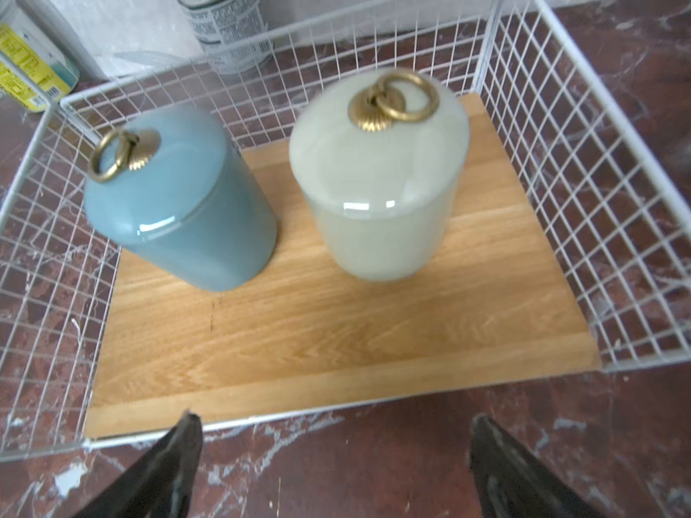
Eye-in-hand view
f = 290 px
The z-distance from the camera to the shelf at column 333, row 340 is 17 cm.
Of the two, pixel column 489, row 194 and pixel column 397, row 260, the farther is pixel column 489, row 194.
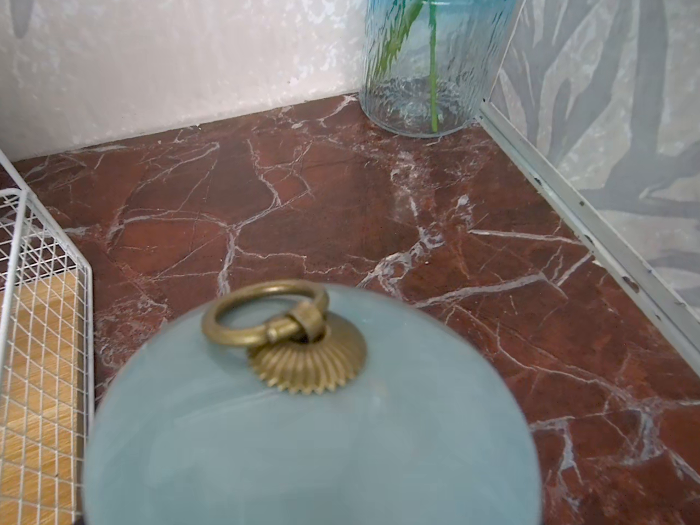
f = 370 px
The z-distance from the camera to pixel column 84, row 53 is 33 cm.
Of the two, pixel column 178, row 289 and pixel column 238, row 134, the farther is pixel column 238, row 134.
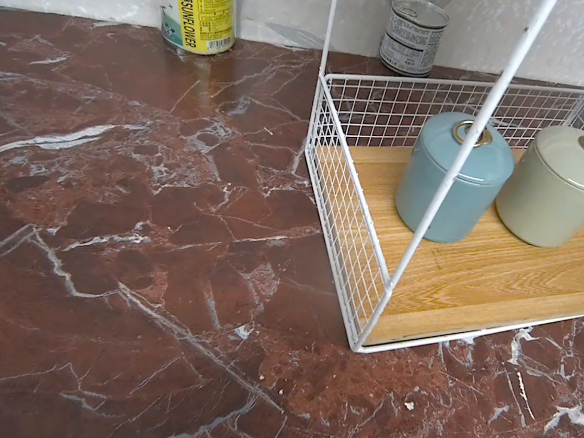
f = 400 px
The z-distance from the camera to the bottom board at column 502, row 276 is 32 cm.
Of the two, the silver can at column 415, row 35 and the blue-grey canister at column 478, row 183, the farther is the silver can.
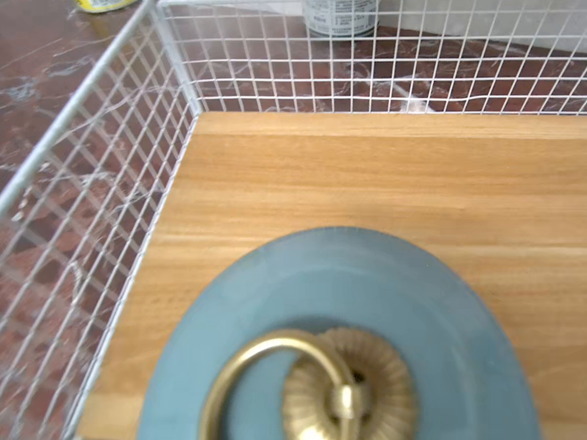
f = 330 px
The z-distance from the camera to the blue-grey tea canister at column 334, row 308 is 6 cm.
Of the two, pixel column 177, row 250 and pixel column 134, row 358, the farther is pixel column 177, row 250.
